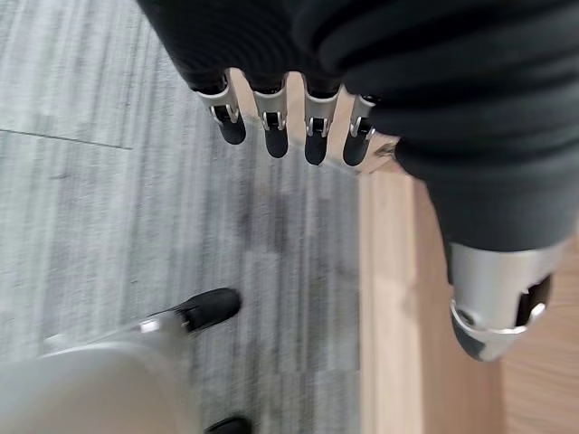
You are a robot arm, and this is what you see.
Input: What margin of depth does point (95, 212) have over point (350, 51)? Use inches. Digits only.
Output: 18.2
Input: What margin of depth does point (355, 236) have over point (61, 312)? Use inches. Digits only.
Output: 7.8
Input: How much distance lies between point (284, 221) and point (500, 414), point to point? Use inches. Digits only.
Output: 25.0
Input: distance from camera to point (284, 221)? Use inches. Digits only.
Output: 24.7
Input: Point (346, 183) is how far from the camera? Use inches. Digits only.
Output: 27.1
